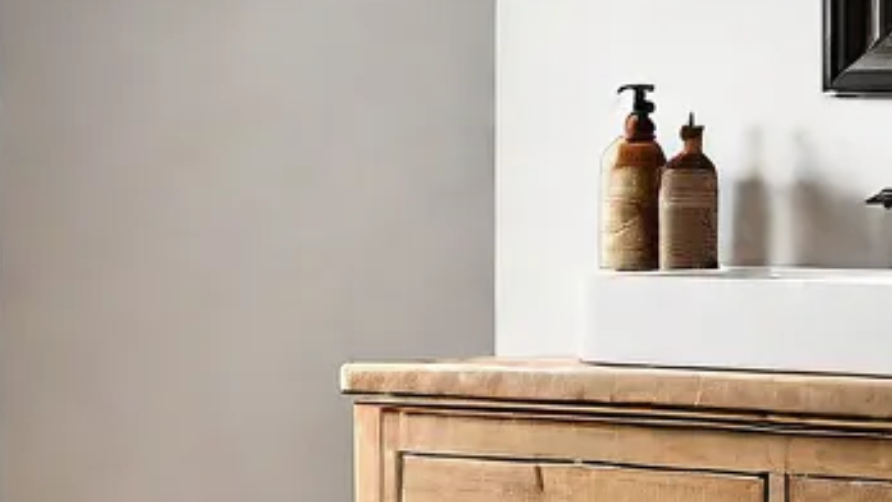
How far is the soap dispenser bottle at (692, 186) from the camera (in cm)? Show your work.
Endpoints: (690, 120), (688, 271)
Real size: about 18.6 cm
Size in pixels = sqrt((690 - 688)^2 + (271 - 120)^2) = 151 px
Focal length: about 3430 px
Depth = focal length * real size / size in pixels = 3430 * 18.6 / 151 = 422.5 cm
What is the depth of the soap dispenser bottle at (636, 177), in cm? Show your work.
Endpoints: (638, 83), (627, 272)
Real size: about 23.6 cm
Size in pixels = sqrt((638 - 627)^2 + (272 - 83)^2) = 189 px
Depth = focal length * real size / size in pixels = 3430 * 23.6 / 189 = 428.3 cm
